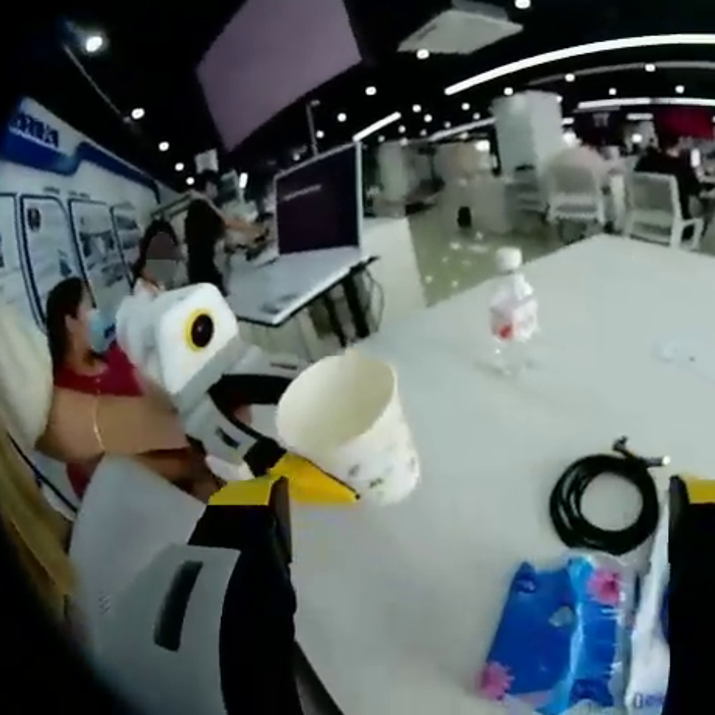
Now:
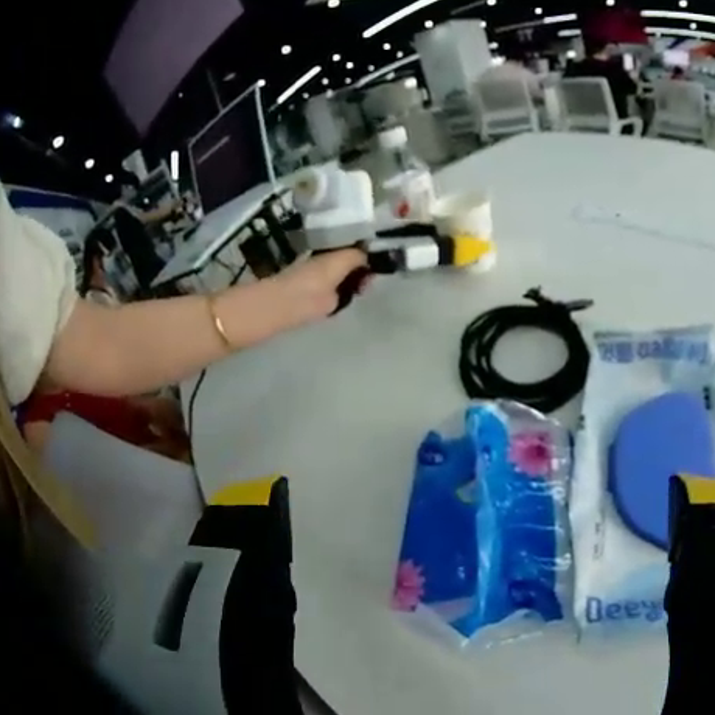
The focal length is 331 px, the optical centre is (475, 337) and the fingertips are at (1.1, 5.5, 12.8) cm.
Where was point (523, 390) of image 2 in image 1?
[605, 535]
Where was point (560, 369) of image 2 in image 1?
[636, 519]
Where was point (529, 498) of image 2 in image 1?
[600, 621]
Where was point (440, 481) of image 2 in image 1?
[533, 605]
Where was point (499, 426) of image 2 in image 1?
[591, 572]
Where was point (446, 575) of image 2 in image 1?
[531, 675]
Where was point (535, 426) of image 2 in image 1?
[614, 568]
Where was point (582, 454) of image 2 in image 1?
[646, 592]
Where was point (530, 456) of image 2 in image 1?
[604, 589]
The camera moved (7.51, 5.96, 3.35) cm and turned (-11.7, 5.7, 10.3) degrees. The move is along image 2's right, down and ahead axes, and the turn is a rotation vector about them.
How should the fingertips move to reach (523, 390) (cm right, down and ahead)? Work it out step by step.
In image 1: (605, 535)
Lens distortion: too large to triangulate
Depth by eye ≈ 23.2 cm
Right of the camera = (x - centre x) · depth / focal length = (523 - 475) · 23.2 / 331 = 3.4 cm
Down from the camera = (y - centre y) · depth / focal length = (390 - 337) · 23.2 / 331 = 3.7 cm
Offset = (right, down, depth) - fingertips = (3.4, 3.7, 23.2) - (1.1, 5.5, 12.8) = (2.3, -1.8, 10.4) cm
Between the fingers? no
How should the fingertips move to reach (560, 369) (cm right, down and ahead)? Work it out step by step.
In image 1: (636, 519)
Lens distortion: too large to triangulate
Depth by eye ≈ 24.1 cm
Right of the camera = (x - centre x) · depth / focal length = (560 - 475) · 24.1 / 331 = 6.2 cm
Down from the camera = (y - centre y) · depth / focal length = (369 - 337) · 24.1 / 331 = 2.3 cm
Offset = (right, down, depth) - fingertips = (6.2, 2.3, 24.1) - (1.1, 5.5, 12.8) = (5.1, -3.2, 11.3) cm
Between the fingers? no
